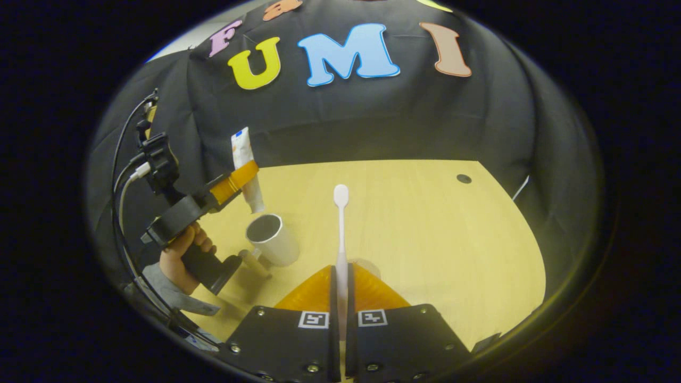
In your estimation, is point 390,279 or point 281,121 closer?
point 390,279

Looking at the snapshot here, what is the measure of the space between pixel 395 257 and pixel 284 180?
17.54 inches

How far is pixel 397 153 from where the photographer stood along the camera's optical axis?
24.14 inches

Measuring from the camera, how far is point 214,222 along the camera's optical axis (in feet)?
1.348

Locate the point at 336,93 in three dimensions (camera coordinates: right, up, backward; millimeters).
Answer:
(-17, 426, -518)

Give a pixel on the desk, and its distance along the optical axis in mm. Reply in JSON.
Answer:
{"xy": [425, 223], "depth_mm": 319}

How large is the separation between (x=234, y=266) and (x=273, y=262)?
108mm

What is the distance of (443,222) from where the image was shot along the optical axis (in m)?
0.310

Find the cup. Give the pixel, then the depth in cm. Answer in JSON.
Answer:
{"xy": [273, 239], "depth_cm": 23.0}

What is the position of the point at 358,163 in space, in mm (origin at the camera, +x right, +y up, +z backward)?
(63, 131, -590)

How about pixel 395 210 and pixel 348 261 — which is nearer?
pixel 348 261

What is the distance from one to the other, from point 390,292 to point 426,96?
2.069ft

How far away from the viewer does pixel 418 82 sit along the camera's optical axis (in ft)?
1.330

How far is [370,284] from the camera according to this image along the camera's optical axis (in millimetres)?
102

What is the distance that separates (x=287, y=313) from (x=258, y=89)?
84.6 cm

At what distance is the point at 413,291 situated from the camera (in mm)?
205

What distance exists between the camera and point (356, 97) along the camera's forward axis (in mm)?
510

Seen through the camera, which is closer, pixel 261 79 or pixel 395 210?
pixel 395 210

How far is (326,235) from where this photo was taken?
1.085ft
